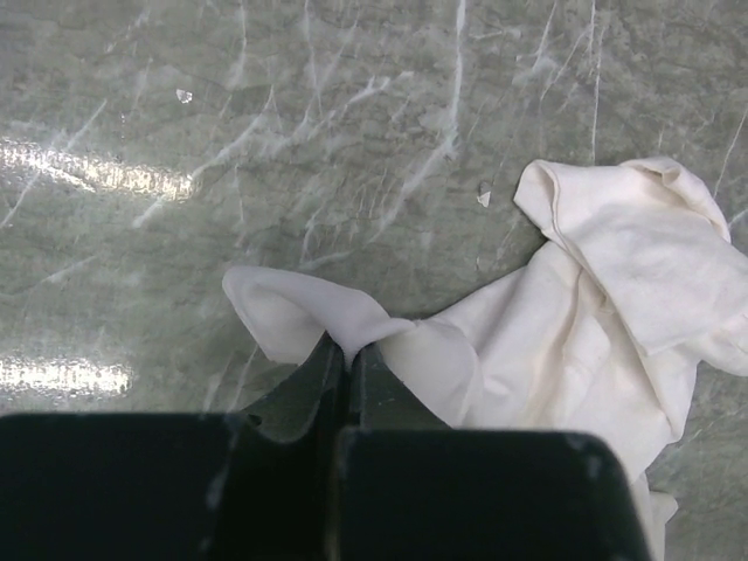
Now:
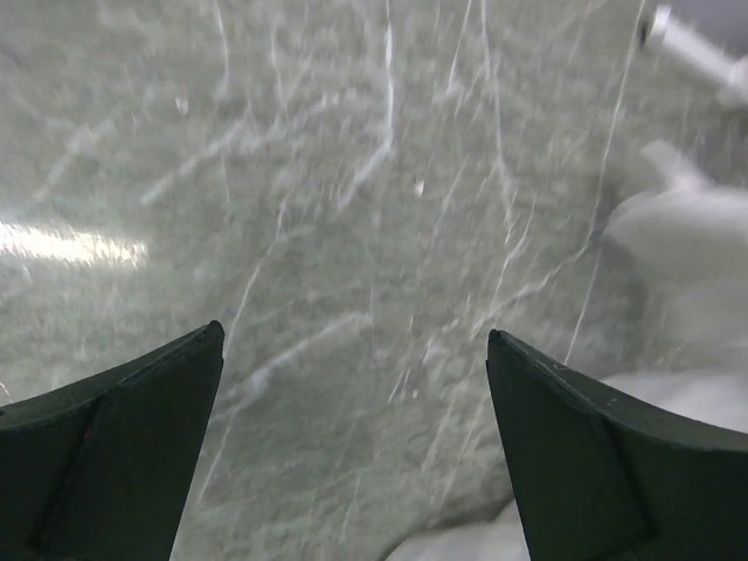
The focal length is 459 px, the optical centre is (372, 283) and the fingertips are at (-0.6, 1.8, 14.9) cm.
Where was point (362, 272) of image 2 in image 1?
[404, 305]
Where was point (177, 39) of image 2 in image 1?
[179, 9]
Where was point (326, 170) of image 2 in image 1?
[368, 177]
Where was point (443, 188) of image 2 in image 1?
[515, 197]
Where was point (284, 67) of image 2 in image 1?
[320, 41]
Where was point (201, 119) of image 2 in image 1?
[209, 116]
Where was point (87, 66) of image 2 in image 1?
[61, 49]
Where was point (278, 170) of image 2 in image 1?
[306, 179]
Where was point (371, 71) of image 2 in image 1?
[434, 43]
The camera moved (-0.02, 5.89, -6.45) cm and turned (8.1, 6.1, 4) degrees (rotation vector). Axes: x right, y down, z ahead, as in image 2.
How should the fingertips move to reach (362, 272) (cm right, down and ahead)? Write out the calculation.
Same point in image 1: (404, 305)
Lens distortion: small
With the camera's turn undone = (404, 305) rotated by (-8.1, -6.1, -4) degrees = (359, 370)
Parallax in y = 370 − 272 = 98 px
Pixels from centre = 370 − 283 = 87 px
Depth = (focal length × move down − pixels from centre × move ahead) / parallax = (459 × 5.89 − 87 × (-6.45)) / 98 = (2703.51 − (-561.15)) / 98 = 3264.66 / 98 = 33.3 cm
Right of the camera = (x − centre x) × depth / focal length = (362 − 372) × 33.3 / 459 = -0.7 cm
Down from the camera = (y − centre y) × depth / focal length = (272 − 283) × 33.3 / 459 = -0.8 cm
From the fingertips = (right, down, depth) − fingertips = (-0.7, -0.8, 33.3) − (-0.6, 1.8, 14.9) = (-0.1, -2.6, 18.4) cm
Between the fingers? no
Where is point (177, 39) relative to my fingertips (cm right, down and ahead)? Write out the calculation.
Same point in image 1: (179, 9)
Lens distortion: small
With the camera's turn undone = (179, 9) rotated by (-8.1, -6.1, -4) degrees = (118, 94)
Parallax in x = 118 − 177 = -59 px
Pixels from centre = 118 − 372 = -254 px
Depth = (focal length × move right − pixels from centre × move ahead) / parallax = (459 × (-0.02) − (-254) × (-6.45)) / (-59) = (-9.18 − 1638.3) / (-59) = -1647.48 / (-59) = 27.9 cm
Right of the camera ≈ -12.1 cm
Down from the camera ≈ -15.0 cm
From the fingertips = (right, down, depth) − fingertips = (-12.1, -15.0, 27.9) − (-0.6, 1.8, 14.9) = (-11.5, -16.8, 13.0) cm
Between the fingers? no
